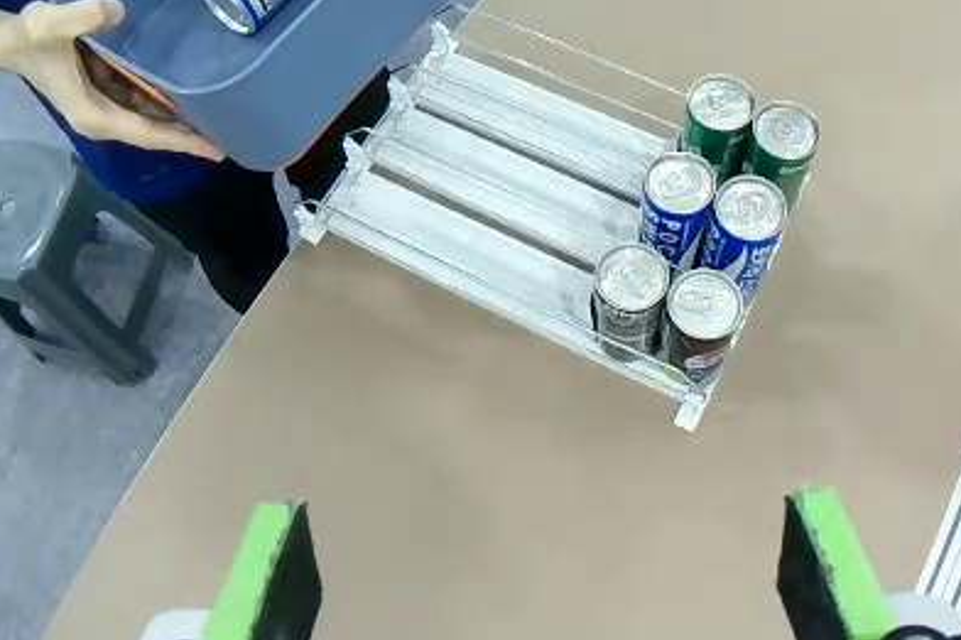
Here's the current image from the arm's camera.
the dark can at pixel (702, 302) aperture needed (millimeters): 50
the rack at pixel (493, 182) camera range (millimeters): 775
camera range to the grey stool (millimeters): 1319
